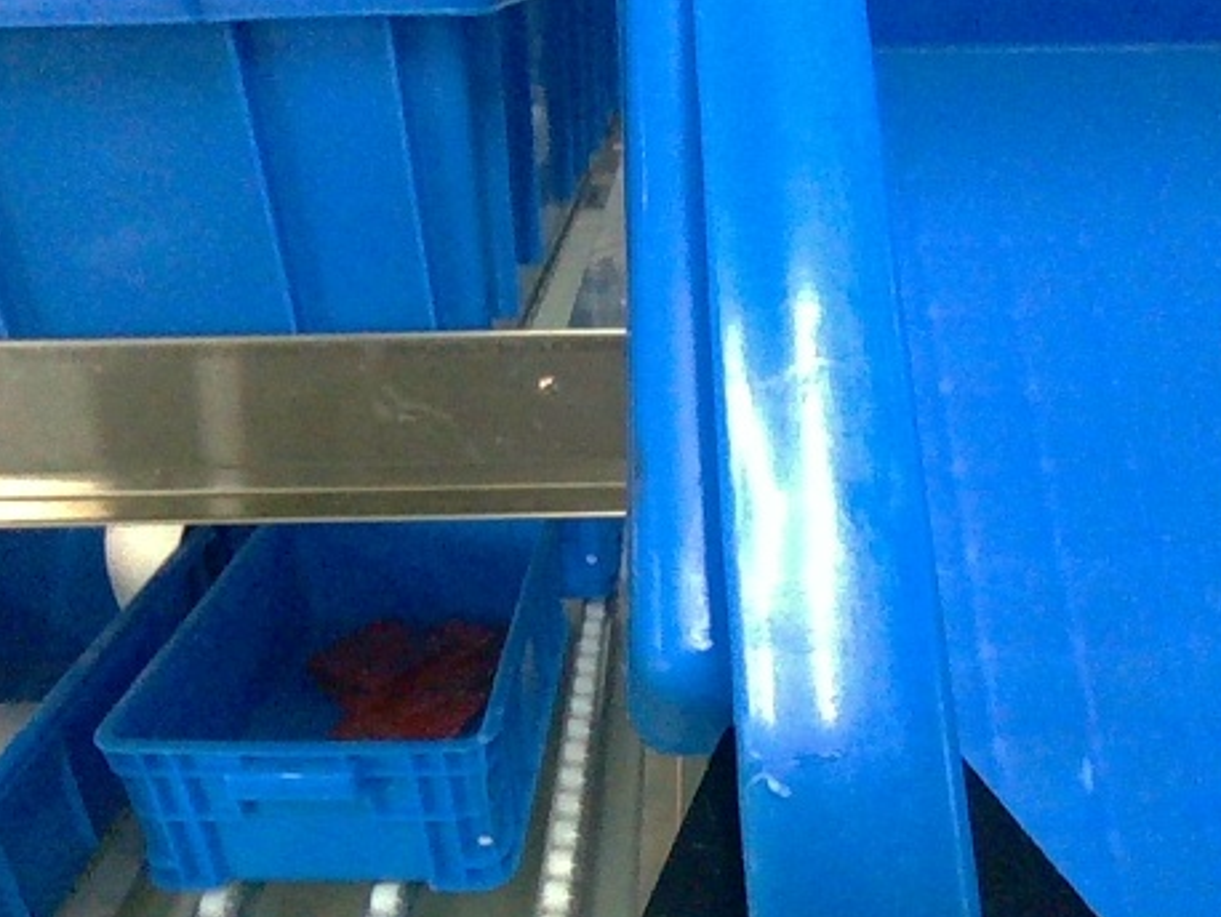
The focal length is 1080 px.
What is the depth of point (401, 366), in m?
0.496
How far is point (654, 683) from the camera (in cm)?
8.5
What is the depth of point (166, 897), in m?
0.929
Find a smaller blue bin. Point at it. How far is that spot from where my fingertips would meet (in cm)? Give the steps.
Where the fingertips would meet: at (819, 759), depth ~ 10.0 cm
Smaller blue bin: at (241, 785), depth ~ 84.4 cm
Ahead = object depth - fingertip depth = 84.4 - 10.0 = 74.4 cm
Right of the fingertips ~ -38.9 cm
Down from the fingertips ~ 19.0 cm
Total distance = sqrt(ahead**2 + right**2 + down**2) = sqrt(74.4**2 + (-38.9)**2 + 19.0**2) = 86.1 cm
